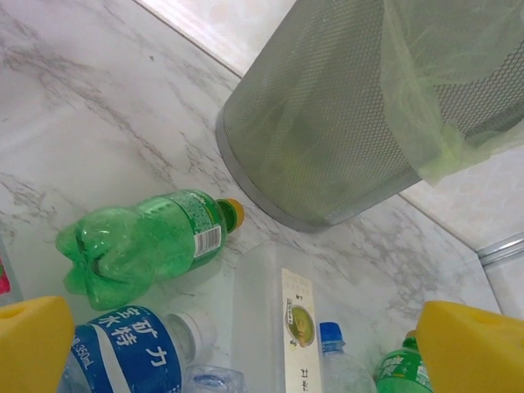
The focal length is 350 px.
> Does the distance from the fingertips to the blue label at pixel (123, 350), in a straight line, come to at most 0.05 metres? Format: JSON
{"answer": false}
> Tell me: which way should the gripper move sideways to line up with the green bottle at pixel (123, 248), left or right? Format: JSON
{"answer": "left"}
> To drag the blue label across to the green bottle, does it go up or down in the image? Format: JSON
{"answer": "up"}
